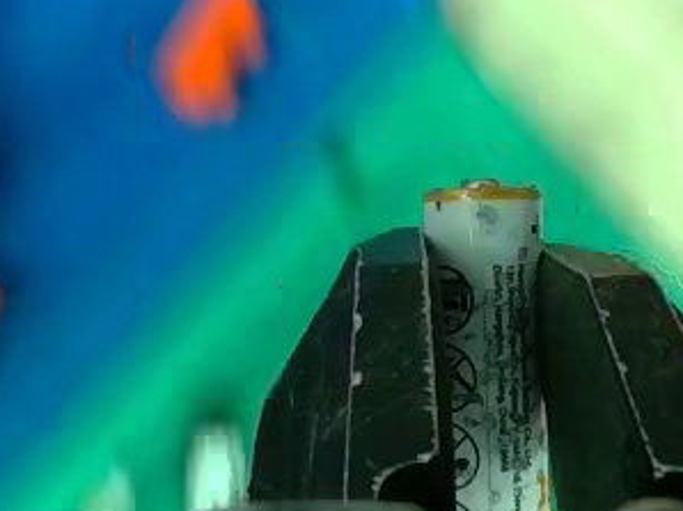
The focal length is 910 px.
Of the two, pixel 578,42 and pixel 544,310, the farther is pixel 578,42.
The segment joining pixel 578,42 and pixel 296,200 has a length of twelve centimetres.
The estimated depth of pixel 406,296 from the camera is eight centimetres.
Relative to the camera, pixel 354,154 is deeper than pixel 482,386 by eight centimetres.
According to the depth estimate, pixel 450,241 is ten centimetres from the camera.
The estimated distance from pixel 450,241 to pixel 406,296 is two centimetres.
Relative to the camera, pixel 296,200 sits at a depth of eighteen centimetres.
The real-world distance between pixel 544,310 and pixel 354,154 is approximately nine centimetres.
